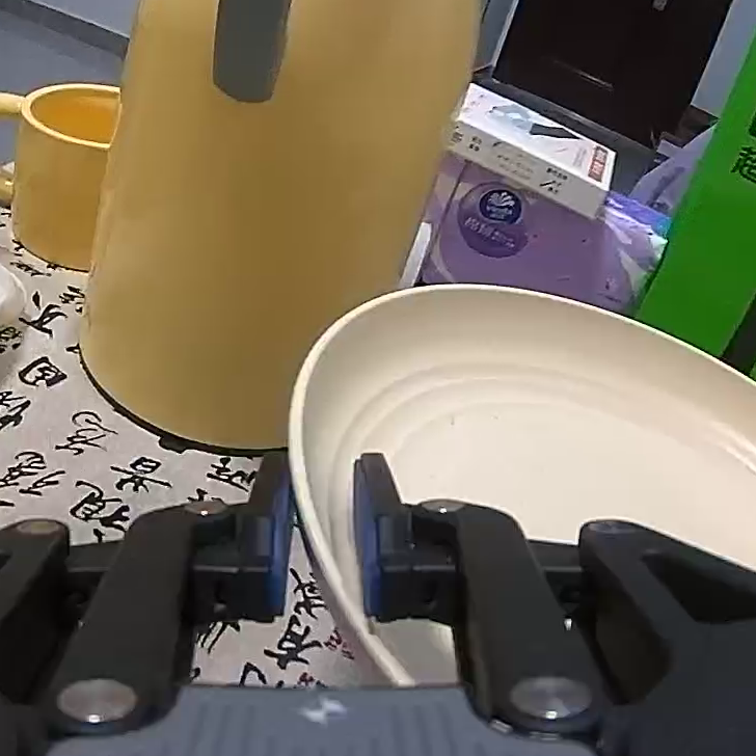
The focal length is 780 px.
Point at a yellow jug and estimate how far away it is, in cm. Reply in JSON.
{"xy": [298, 62], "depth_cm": 25.2}
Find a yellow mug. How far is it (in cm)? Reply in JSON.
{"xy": [38, 180], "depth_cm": 40.8}
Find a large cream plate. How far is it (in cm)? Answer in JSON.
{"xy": [546, 409], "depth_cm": 22.3}
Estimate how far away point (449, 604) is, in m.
0.099
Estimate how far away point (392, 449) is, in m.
0.192
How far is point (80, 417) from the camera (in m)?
0.329
